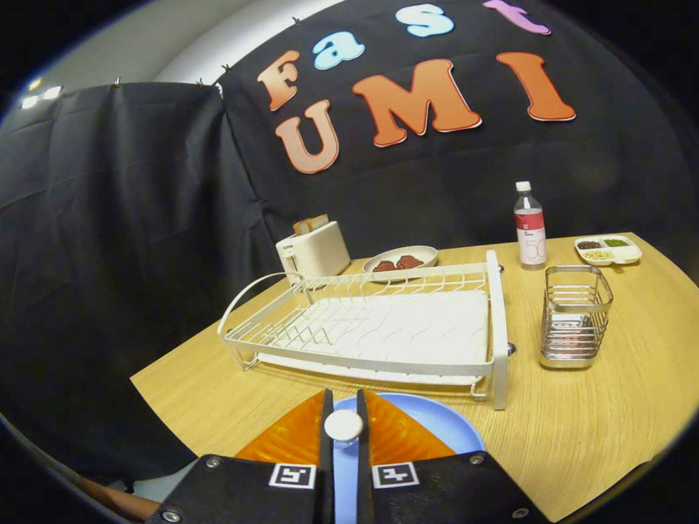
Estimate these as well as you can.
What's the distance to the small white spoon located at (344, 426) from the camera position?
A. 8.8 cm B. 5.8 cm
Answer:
A
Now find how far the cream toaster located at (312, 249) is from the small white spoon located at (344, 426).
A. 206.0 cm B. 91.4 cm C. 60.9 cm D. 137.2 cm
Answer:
C
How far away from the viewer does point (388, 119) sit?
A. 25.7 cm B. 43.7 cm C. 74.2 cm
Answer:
C
